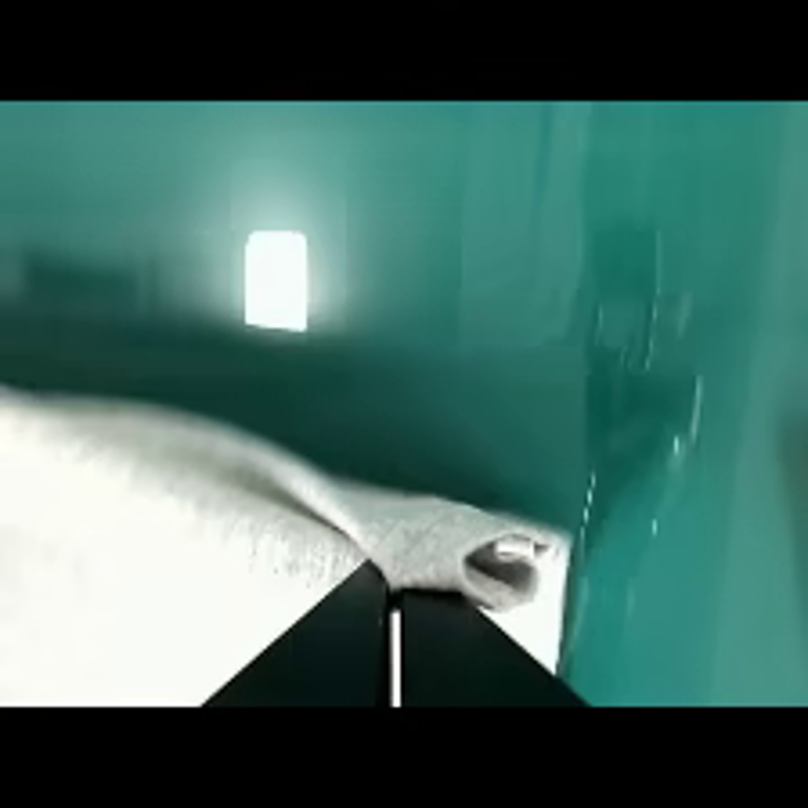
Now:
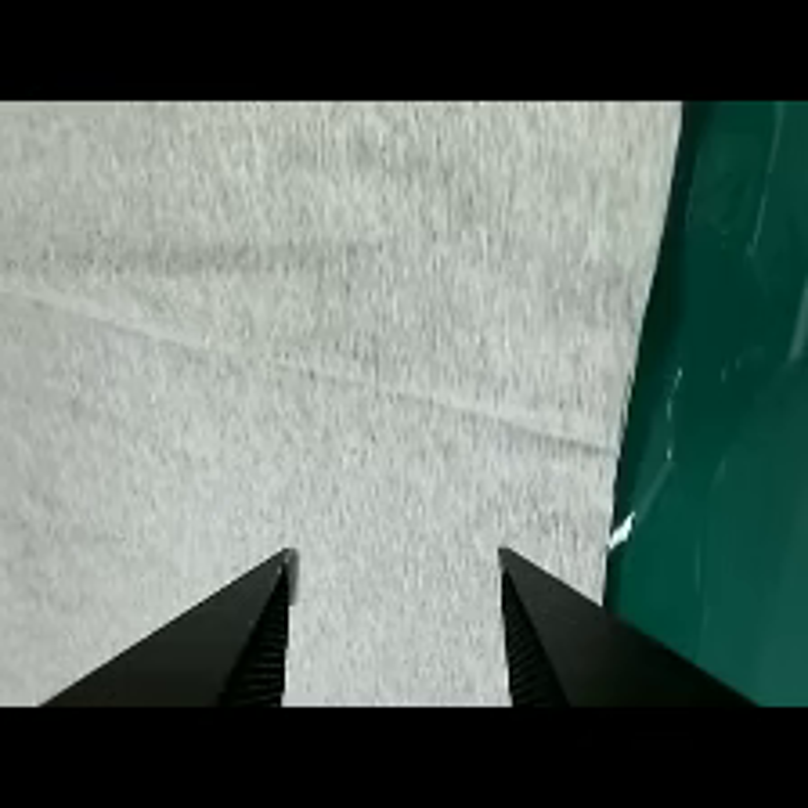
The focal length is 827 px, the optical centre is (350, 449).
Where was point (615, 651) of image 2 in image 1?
on the gripper
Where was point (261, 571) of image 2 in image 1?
on the gripper
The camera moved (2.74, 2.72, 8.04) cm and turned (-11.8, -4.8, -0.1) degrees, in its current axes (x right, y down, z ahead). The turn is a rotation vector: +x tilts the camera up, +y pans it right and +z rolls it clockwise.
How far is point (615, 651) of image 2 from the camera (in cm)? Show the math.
In image 1: it moves with the camera, so can't triangulate
Depth ≈ 11.7 cm
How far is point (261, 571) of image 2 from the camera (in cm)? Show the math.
In image 1: it moves with the camera, so can't triangulate
Depth ≈ 15.4 cm
